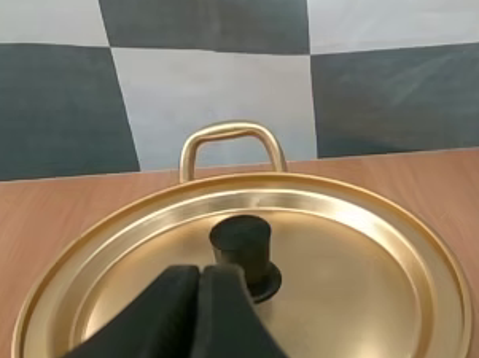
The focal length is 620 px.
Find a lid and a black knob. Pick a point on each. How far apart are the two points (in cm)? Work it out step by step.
Lid: pixel (363, 301), depth ≈ 24.0 cm
Black knob: pixel (239, 239), depth ≈ 23.2 cm
Difference in the image plane ≈ 5.4 cm
Depth difference = 24.0 − 23.2 = 0.8 cm
Total distance = √(difference in the image plane² + depth difference²) = √(5.4² + 0.8²) = 5.5 cm
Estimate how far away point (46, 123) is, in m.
0.53
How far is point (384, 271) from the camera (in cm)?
25.4
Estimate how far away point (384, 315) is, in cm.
23.2
